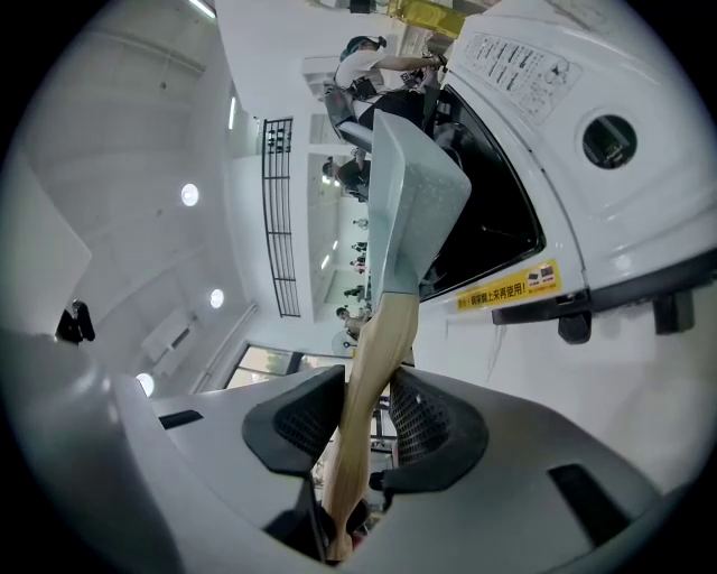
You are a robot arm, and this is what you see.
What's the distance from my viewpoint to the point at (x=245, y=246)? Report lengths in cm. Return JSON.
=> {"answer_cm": 463.2}
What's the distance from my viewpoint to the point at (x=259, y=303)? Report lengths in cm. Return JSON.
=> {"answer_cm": 573.5}
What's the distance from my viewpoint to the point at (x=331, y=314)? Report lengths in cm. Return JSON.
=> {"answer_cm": 633.9}
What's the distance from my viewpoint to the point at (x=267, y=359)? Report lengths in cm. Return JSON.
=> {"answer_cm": 462.9}
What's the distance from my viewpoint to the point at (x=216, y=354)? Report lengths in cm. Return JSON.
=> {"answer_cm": 379.3}
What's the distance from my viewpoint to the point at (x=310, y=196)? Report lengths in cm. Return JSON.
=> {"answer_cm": 414.6}
